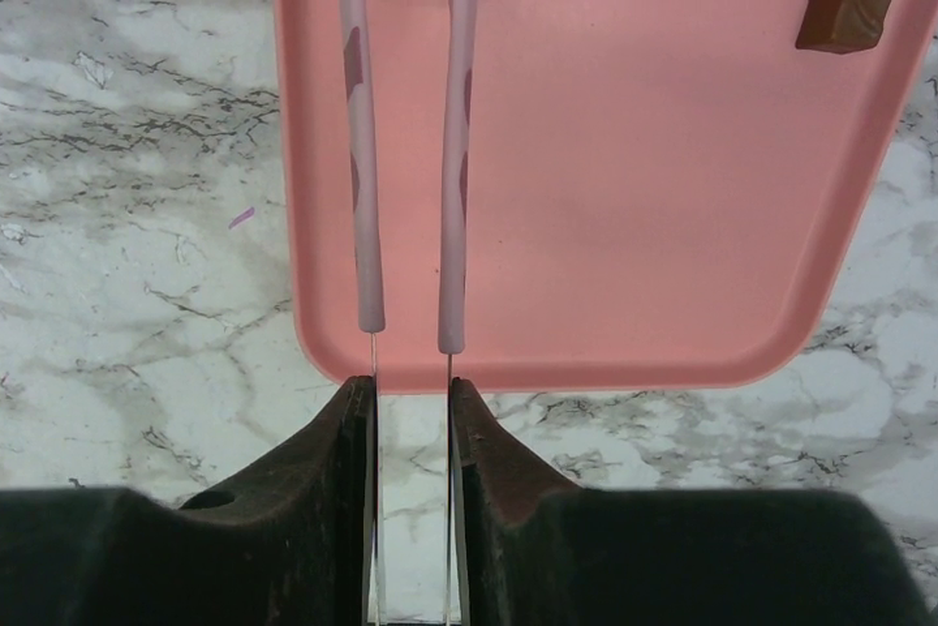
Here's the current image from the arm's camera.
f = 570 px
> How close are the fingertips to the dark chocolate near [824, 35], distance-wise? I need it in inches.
7.2 inches.
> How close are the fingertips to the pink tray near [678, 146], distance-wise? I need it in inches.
5.6 inches.
